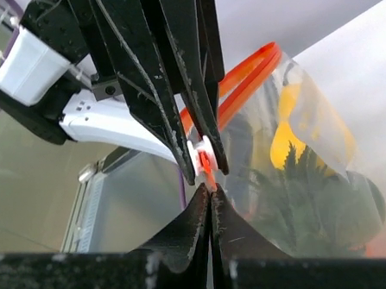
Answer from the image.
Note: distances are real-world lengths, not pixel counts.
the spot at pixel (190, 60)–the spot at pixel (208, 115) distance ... 2.7 cm
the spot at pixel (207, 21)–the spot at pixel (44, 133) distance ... 38.6 cm
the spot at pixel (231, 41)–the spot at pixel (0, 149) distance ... 112.8 cm
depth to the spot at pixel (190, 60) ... 15.7 cm
